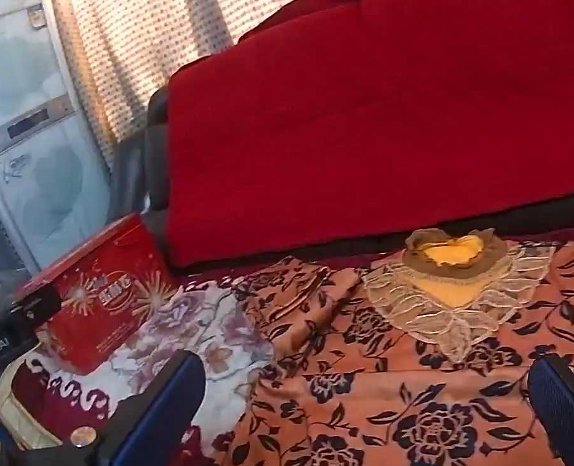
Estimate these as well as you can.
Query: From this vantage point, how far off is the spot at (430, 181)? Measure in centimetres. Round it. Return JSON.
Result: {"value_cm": 65}
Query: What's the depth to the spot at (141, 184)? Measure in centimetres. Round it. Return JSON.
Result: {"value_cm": 122}
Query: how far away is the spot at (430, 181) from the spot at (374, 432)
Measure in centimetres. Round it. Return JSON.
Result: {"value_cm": 46}
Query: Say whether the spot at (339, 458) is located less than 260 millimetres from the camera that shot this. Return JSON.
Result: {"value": false}
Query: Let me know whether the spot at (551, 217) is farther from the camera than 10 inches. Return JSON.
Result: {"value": true}
